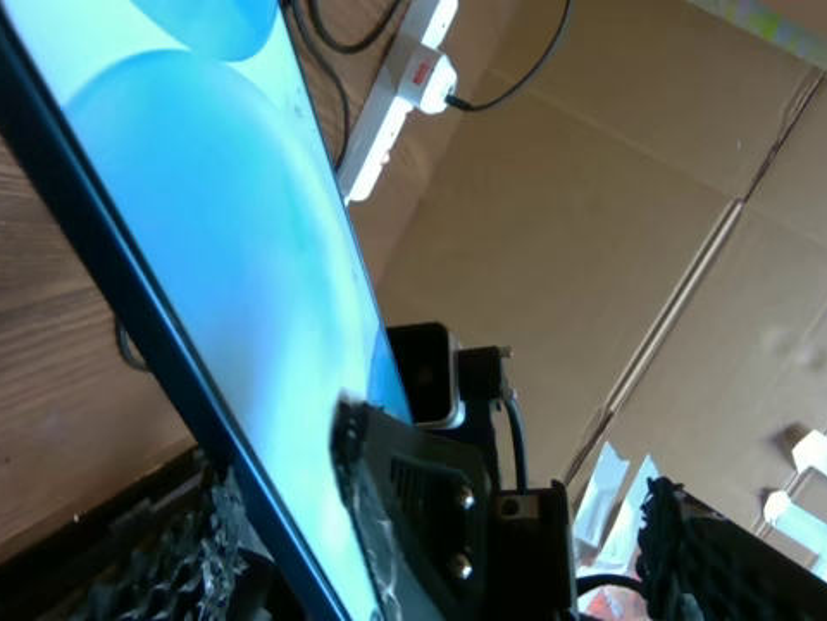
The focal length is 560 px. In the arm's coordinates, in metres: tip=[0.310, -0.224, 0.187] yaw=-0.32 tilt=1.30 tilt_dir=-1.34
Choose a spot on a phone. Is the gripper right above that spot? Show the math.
Phone: at (142, 94)
Where the gripper would land: (275, 415)
Offset right in the image ≈ 0.032 m (as if seen from straight overhead; perspective puts the point's pixel left of the landing spot)
Offset up in the image ≈ 0.030 m
Image right, in the arm's axes = (cos(yaw), sin(yaw)) = (cos(-0.32), sin(-0.32)) = (0.949, -0.315)
Image up, in the arm's axes = (-sin(yaw), cos(yaw)) = (0.315, 0.949)
Move = offset right × image right + offset up × image up = 0.032 × (0.949, -0.315) + 0.030 × (0.315, 0.949) = (0.040, 0.018) m
Goal = tip + move = (0.310, -0.224) + (0.040, 0.018) = (0.350, -0.206) m
Length of the move = √(0.040² + 0.018²) = 0.044 m
Lined up (within 0.02 m)? 0.044 ≥ 0.02, so no
